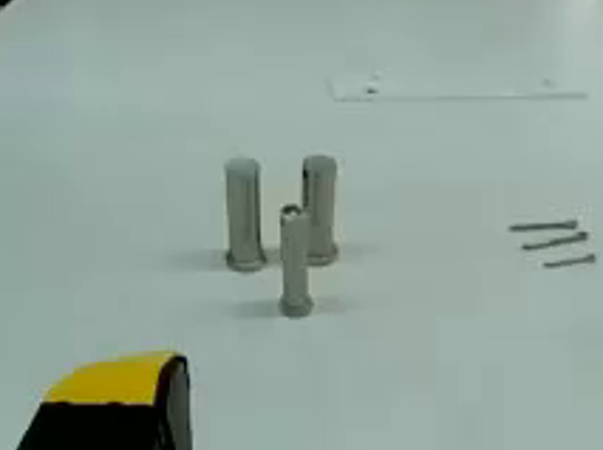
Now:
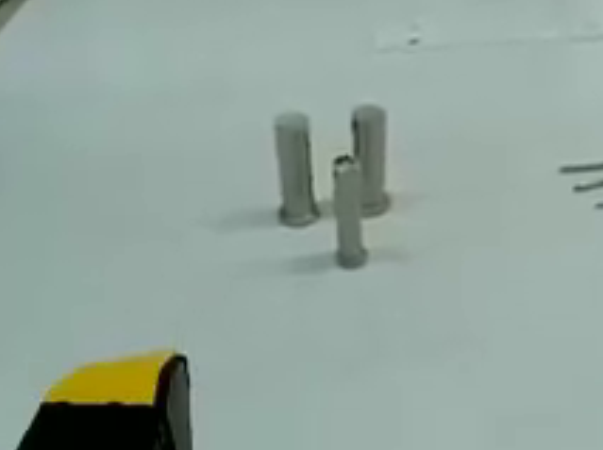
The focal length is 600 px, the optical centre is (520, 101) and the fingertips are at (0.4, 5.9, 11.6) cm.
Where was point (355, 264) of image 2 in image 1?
[299, 313]
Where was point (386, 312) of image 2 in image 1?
[335, 358]
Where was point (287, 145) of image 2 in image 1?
[237, 190]
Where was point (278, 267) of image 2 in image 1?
[224, 310]
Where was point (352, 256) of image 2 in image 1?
[297, 305]
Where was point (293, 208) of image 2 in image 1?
[239, 253]
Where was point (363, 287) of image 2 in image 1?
[311, 334]
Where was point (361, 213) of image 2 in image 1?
[308, 262]
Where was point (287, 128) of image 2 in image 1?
[238, 173]
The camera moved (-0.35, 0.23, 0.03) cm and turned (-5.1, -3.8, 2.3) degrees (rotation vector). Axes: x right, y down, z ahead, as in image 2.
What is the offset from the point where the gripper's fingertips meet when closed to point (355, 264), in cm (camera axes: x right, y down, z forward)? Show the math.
Match in image 1: (299, 313)
Lens distortion: too large to triangulate
Depth by eye ≈ 30.7 cm
Right of the camera ≈ -8.9 cm
Down from the camera ≈ 8.8 cm
From the fingertips = (right, down, depth) − fingertips = (-8.9, 8.8, 30.7) − (0.4, 5.9, 11.6) = (-9.3, 2.9, 19.1) cm
Between the fingers? no
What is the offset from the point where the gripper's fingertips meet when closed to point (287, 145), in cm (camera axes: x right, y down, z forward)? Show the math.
Match in image 1: (237, 190)
Lens distortion: too large to triangulate
Depth by eye ≈ 30.7 cm
Right of the camera ≈ -12.6 cm
Down from the camera ≈ 2.4 cm
From the fingertips = (right, down, depth) − fingertips = (-12.6, 2.4, 30.7) − (0.4, 5.9, 11.6) = (-13.0, -3.5, 19.1) cm
Between the fingers? no
